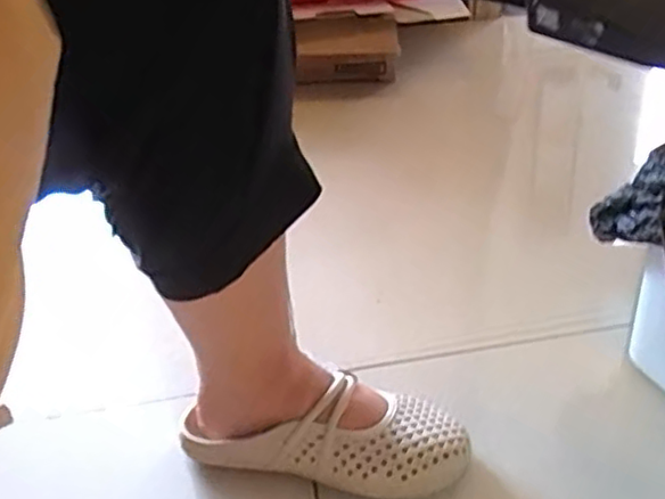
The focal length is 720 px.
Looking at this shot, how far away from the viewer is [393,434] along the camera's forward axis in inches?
23.36

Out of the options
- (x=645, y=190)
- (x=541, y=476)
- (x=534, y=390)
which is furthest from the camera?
(x=534, y=390)

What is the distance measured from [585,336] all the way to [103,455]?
1.600 ft

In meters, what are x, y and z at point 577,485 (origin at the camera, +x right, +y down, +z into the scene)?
(0.214, 0.205, 0.613)

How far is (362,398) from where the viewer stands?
2.077 feet

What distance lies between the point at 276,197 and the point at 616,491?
39.7 centimetres

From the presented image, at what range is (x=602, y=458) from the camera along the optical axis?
63.3cm

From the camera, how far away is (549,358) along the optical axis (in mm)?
719

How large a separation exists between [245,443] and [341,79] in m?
0.831

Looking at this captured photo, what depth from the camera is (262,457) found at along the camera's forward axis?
613mm

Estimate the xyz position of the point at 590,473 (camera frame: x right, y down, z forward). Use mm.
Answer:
(229, 198, 622)

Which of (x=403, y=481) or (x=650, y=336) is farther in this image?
(x=650, y=336)

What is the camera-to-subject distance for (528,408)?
2.238 ft

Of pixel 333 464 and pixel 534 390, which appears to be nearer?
pixel 333 464

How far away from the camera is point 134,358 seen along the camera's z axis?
0.730 meters

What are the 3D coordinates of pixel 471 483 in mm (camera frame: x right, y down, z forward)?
(120, 199, 610)

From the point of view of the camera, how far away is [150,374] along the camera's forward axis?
725 mm

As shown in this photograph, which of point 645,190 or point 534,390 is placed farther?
point 534,390

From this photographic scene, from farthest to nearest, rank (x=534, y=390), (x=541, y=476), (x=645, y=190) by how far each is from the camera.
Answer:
(x=534, y=390)
(x=541, y=476)
(x=645, y=190)

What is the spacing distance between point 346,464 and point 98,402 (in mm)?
270

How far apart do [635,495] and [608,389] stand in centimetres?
10.9

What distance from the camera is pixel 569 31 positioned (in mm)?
297

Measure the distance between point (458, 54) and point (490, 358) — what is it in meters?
1.022
